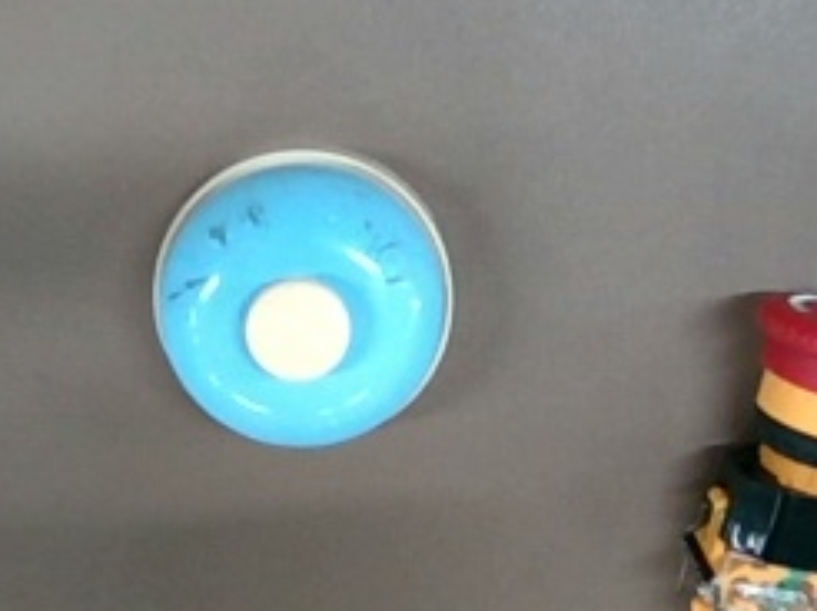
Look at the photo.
- Estimate the blue bell's real width, not how big it looks in the image.
1) 101 mm
2) 59 mm
- 2) 59 mm
- What's the camera depth reading for the blue bell?
1) 244 mm
2) 347 mm
3) 494 mm
- 1) 244 mm
- How far into the scene is the red push button, counting from the camera?
1) 266 mm
2) 133 mm
3) 533 mm
- 1) 266 mm
